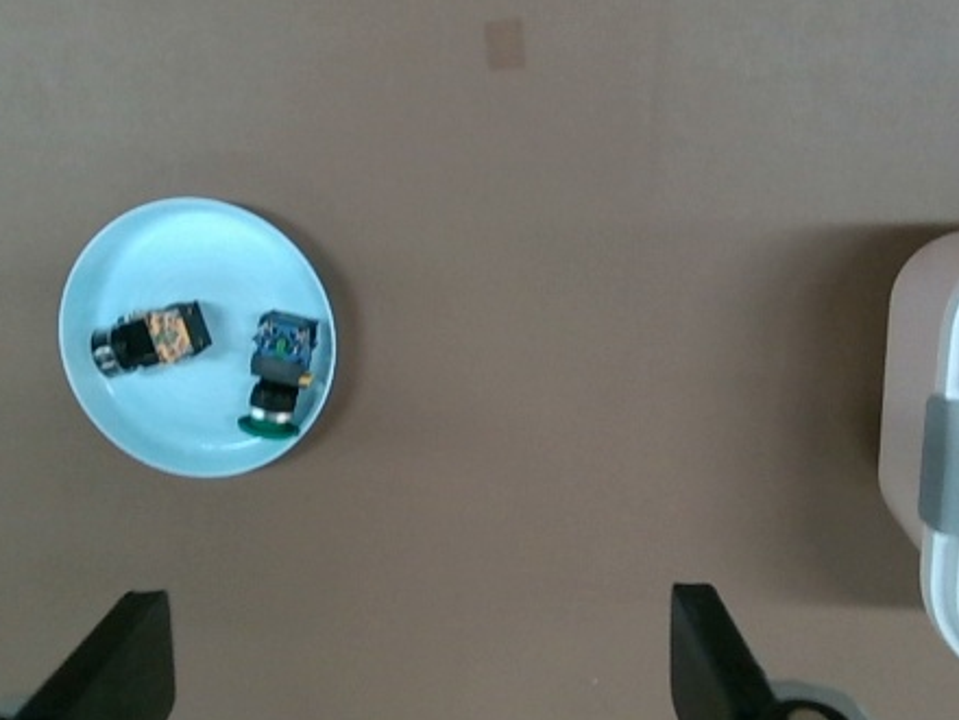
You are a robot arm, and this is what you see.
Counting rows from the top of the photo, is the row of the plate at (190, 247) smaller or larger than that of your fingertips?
The row number is smaller for the plate at (190, 247).
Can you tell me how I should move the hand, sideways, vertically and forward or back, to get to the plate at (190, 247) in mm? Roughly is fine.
That's 180 mm to the left, 52 mm up and 393 mm forward.
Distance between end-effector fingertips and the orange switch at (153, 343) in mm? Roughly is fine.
422 mm in a straight line.
